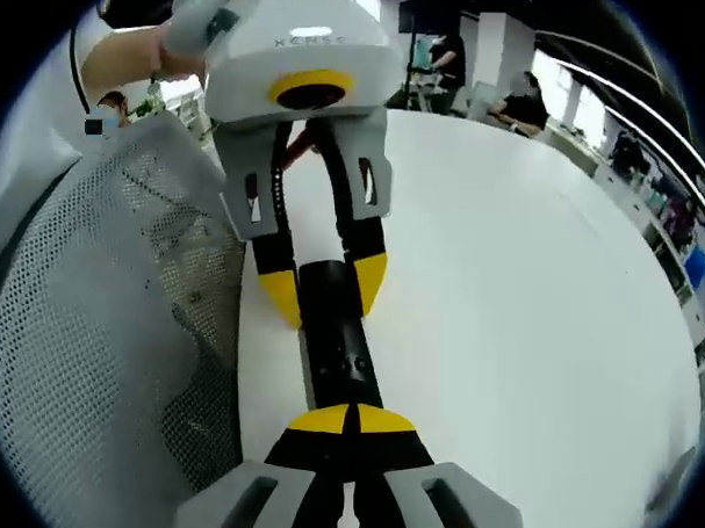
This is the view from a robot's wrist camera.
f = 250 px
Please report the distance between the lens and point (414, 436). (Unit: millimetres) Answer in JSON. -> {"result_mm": 70}
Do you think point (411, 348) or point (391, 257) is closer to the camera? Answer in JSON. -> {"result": "point (411, 348)"}
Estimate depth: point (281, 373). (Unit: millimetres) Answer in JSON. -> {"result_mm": 144}
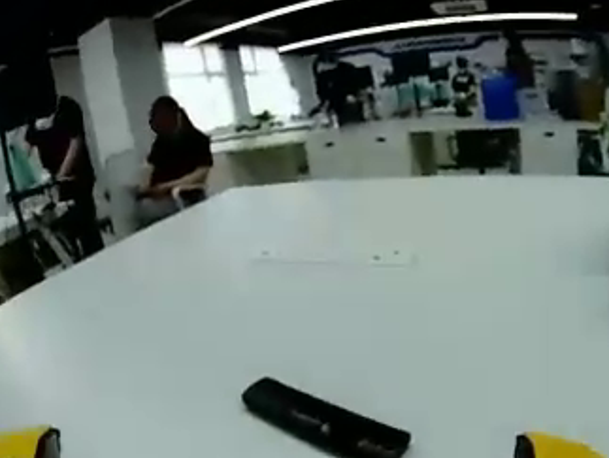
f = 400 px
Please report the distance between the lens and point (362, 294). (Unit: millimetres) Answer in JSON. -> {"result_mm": 506}
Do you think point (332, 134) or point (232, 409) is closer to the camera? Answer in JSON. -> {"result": "point (232, 409)"}
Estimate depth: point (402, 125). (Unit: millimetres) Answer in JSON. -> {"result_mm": 2547}
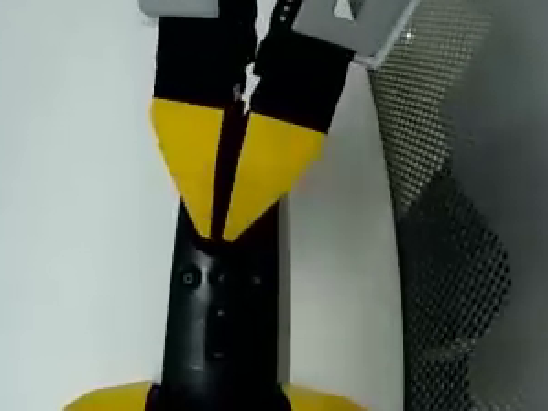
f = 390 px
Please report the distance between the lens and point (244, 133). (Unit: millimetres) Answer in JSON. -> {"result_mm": 113}
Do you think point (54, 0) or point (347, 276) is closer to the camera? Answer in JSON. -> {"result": "point (347, 276)"}
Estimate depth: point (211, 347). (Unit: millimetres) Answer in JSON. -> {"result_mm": 128}
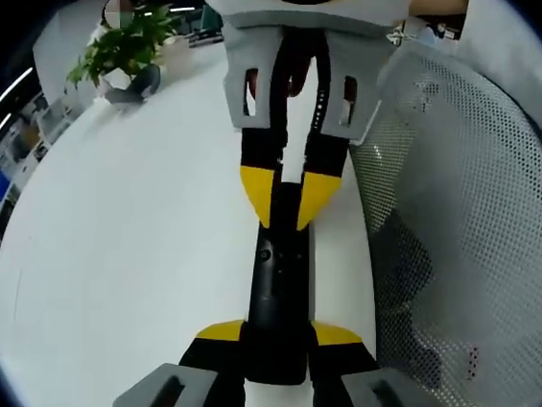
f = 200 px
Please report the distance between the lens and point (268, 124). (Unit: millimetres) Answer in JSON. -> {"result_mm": 111}
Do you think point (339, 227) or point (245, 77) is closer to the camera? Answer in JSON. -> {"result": "point (245, 77)"}
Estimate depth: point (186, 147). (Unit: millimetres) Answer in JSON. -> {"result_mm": 249}
